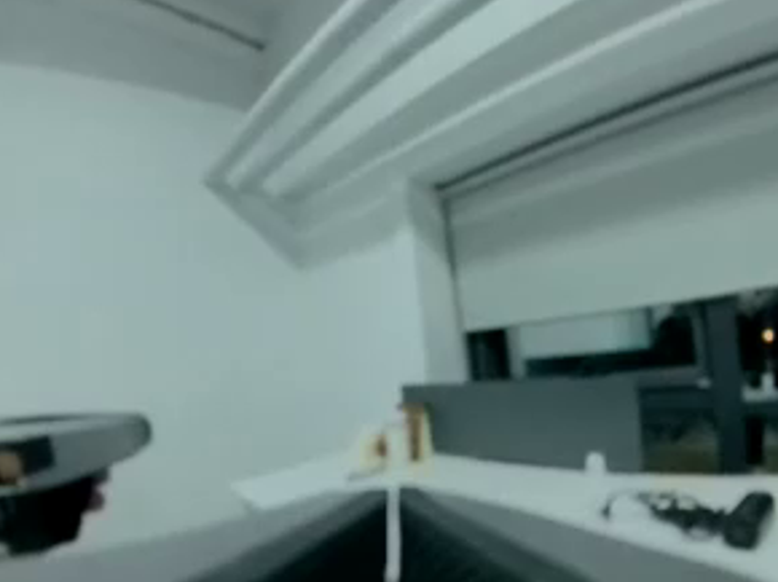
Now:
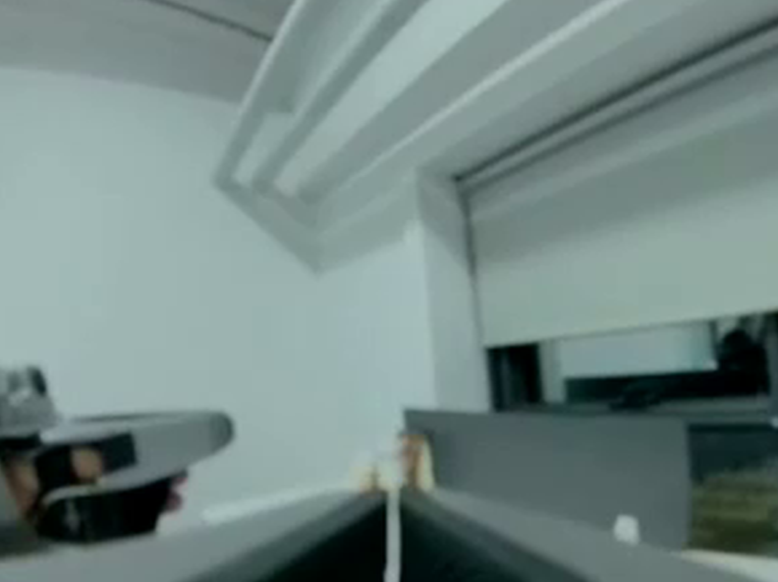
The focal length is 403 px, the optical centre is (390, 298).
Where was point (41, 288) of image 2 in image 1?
[42, 286]
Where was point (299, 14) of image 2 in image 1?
[320, 44]
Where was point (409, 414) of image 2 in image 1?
[406, 389]
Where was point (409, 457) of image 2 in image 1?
[411, 426]
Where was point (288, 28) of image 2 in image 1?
[300, 60]
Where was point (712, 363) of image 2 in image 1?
[647, 343]
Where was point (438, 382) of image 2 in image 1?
[428, 362]
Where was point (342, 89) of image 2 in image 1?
[343, 107]
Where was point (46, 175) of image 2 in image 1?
[42, 174]
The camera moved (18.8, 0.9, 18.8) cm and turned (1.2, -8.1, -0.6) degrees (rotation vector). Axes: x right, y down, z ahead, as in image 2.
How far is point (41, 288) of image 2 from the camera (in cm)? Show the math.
Match in image 1: (42, 286)
Lens distortion: too large to triangulate
Depth ≈ 125.8 cm
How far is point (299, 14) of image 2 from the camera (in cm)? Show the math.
Match in image 1: (320, 44)
Lens distortion: too large to triangulate
Depth ≈ 88.4 cm
